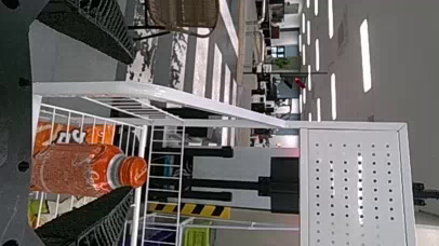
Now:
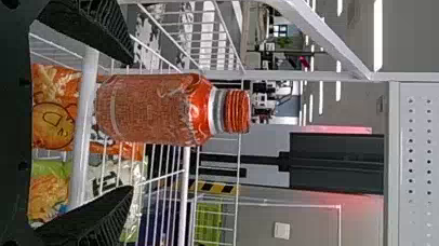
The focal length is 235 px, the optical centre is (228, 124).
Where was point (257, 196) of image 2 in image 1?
[245, 220]
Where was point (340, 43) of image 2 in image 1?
[232, 109]
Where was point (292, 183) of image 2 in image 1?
[273, 207]
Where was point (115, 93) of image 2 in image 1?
[44, 162]
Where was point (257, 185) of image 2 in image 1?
[246, 207]
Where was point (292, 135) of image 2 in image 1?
[273, 160]
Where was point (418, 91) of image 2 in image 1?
[323, 136]
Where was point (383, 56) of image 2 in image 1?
[372, 78]
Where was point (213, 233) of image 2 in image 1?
out of view
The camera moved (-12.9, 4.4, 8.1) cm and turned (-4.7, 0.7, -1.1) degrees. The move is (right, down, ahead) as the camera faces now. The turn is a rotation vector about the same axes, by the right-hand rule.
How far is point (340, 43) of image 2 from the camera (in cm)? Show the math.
In image 1: (232, 109)
Lens distortion: small
With the camera's turn undone = (232, 109) rotated by (4.7, -0.7, 1.1) degrees = (230, 90)
Disparity in x = 230 - 340 = -110 px
Pixels from centre = 230 - 228 = 2 px
Depth = (focal length * move right - pixels from centre * move ahead) / disparity = (235 * (-12.9) - 2 * 8.1) / (-110) = (-3031.5 - 16.2) / (-110) = -3047.7 / (-110) = 27.7 cm
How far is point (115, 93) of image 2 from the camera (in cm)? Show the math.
In image 1: (44, 162)
Lens distortion: small
With the camera's turn undone = (44, 162) rotated by (4.7, -0.7, 1.1) degrees = (41, 139)
Disparity in x = 41 - 115 = -74 px
Pixels from centre = 41 - 228 = -187 px
Depth = (focal length * move right - pixels from centre * move ahead) / disparity = (235 * (-12.9) - (-187) * 8.1) / (-74) = (-3031.5 - (-1514.7)) / (-74) = -1516.8 / (-74) = 20.5 cm
